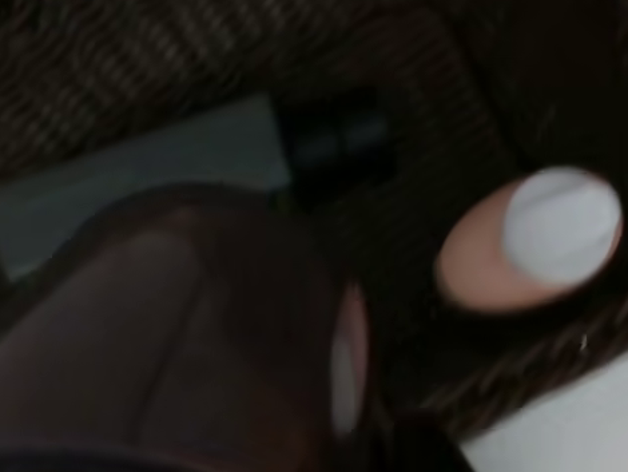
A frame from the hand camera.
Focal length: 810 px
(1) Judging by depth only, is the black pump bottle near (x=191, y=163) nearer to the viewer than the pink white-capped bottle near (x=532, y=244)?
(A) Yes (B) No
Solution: B
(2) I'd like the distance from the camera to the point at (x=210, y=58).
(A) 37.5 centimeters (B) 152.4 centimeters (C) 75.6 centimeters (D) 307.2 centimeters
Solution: A
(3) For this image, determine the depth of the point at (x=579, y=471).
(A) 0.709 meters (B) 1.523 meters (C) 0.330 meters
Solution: C
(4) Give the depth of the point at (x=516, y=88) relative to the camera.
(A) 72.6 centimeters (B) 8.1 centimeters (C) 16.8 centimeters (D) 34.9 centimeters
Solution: D
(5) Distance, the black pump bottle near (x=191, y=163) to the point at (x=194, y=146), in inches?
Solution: 0.3 inches.
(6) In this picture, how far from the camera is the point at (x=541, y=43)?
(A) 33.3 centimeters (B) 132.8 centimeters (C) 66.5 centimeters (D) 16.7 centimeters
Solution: A
